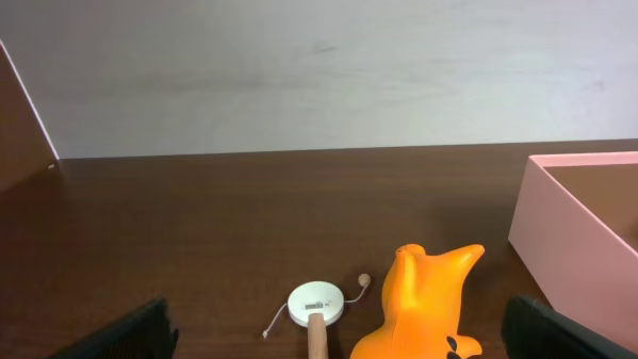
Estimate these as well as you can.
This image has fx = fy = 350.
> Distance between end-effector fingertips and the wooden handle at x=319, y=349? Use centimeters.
Approximately 18.6 cm.
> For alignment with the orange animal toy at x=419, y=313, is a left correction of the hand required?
no
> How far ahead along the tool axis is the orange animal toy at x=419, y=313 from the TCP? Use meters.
0.100 m forward.
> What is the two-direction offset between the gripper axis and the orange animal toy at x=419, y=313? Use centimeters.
5.2 cm right and 10.1 cm down.
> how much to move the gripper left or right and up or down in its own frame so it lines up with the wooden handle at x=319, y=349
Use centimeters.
1.7 cm left and 14.8 cm down.
